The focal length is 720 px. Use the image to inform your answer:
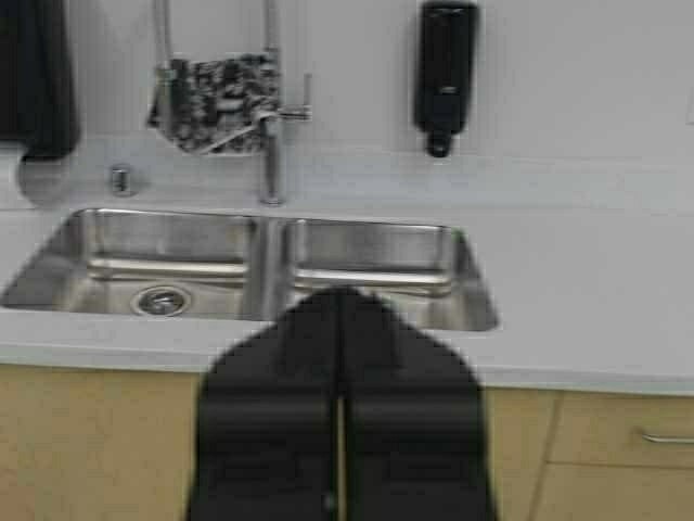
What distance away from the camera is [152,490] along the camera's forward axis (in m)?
1.054

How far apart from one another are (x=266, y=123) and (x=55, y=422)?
0.599m

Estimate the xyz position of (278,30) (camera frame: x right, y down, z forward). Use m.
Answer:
(-0.119, -0.423, 1.206)

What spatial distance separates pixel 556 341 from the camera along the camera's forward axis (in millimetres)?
974

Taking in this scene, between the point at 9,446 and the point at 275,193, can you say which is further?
the point at 275,193

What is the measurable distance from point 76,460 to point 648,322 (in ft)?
2.756

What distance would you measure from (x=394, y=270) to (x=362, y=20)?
17.68 inches

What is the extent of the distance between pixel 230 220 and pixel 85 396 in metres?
0.457

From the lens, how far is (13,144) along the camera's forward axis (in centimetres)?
120.2

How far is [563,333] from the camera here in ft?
3.256

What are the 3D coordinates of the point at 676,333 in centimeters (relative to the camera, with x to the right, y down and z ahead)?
(45.7, 7.0, 100.7)

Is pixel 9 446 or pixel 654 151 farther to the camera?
pixel 654 151

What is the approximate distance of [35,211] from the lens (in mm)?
1265

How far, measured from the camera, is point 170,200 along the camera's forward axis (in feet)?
4.404

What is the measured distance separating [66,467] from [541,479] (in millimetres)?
679

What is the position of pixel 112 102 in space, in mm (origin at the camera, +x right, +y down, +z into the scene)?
(-436, -333, 1326)

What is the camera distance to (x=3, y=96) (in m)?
1.152

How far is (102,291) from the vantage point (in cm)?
129.1

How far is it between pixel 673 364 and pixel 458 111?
1.814 feet

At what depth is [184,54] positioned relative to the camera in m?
1.288

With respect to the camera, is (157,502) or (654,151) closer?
(157,502)
